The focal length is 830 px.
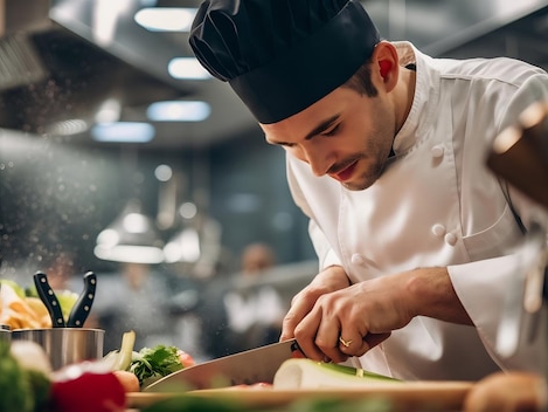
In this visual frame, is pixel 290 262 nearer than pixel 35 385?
No

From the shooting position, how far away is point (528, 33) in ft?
9.11

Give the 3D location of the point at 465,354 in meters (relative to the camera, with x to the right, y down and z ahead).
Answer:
(0.37, 0.28, 1.61)

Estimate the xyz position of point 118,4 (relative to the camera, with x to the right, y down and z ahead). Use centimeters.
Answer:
(-62, -80, 328)

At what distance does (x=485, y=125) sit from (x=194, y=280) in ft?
14.8

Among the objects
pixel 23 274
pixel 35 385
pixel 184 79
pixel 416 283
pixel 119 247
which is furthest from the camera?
pixel 119 247

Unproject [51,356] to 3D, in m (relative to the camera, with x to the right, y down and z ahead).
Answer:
(-0.39, 0.26, 1.44)

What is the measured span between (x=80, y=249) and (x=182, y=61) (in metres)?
1.45

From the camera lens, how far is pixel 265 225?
20.4 ft

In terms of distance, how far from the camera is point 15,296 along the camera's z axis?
1.89 meters

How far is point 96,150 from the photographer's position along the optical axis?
167 inches

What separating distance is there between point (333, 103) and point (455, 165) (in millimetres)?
280

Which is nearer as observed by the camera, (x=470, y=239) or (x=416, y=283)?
(x=416, y=283)

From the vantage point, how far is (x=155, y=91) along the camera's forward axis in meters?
3.30

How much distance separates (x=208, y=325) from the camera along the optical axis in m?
4.30

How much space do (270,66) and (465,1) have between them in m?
1.94

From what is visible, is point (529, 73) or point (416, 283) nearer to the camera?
point (416, 283)

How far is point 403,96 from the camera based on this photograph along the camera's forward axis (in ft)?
5.42

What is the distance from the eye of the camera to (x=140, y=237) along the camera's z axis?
5361 mm

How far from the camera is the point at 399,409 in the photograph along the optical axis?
809 millimetres

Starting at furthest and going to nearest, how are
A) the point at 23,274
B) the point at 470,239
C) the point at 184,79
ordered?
the point at 184,79 → the point at 23,274 → the point at 470,239

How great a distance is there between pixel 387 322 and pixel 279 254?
478cm

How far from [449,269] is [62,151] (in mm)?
2033
